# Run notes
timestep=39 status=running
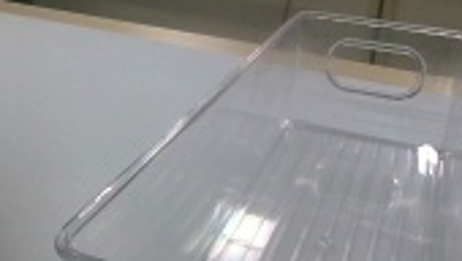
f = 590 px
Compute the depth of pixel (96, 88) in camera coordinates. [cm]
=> 41.4 cm
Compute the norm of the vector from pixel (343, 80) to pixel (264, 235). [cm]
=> 13.8 cm
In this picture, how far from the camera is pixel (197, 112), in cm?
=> 21.7 cm
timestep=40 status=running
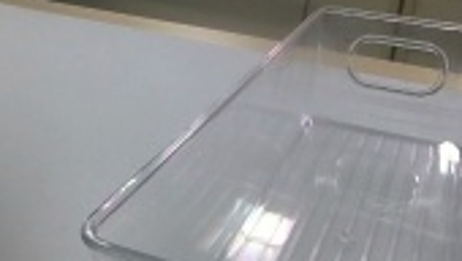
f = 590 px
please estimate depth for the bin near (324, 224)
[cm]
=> 28.0 cm
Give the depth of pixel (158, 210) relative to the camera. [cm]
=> 18.6 cm
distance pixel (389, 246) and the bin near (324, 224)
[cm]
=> 3.1 cm
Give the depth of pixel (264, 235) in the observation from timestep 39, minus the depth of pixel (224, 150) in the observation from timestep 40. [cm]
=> 3.8 cm
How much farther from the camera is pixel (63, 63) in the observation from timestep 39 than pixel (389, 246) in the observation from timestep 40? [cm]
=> 18.7 cm
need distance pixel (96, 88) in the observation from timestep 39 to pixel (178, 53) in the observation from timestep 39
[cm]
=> 9.5 cm
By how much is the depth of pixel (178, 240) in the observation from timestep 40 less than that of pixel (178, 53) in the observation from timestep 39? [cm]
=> 27.7 cm
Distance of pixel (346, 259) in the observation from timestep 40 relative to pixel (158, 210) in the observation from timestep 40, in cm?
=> 10.5 cm
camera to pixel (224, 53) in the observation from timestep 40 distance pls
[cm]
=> 48.2 cm
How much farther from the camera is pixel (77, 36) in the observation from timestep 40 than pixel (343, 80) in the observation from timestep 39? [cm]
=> 13.2 cm
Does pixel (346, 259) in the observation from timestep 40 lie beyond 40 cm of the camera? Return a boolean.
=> false
